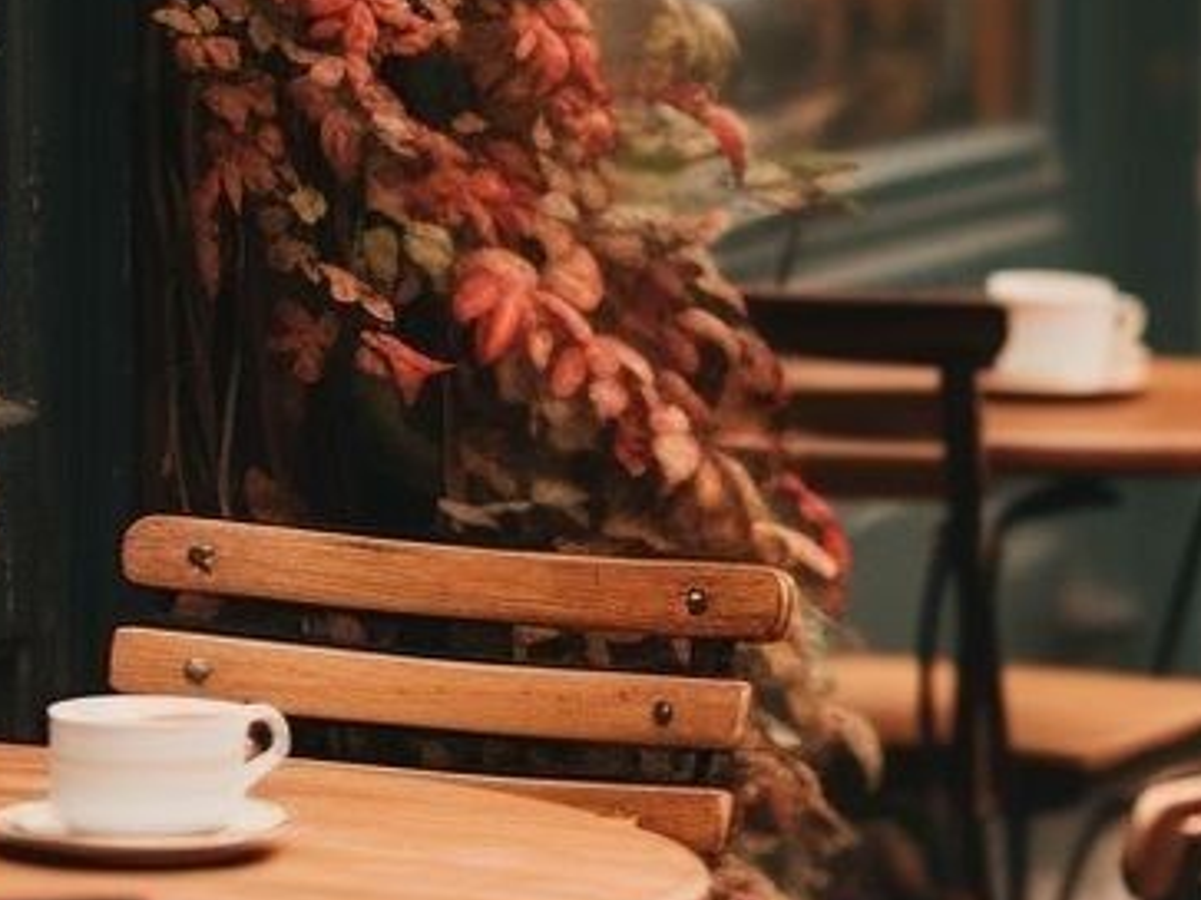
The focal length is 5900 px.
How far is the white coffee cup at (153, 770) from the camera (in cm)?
365.4
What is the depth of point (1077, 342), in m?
6.465
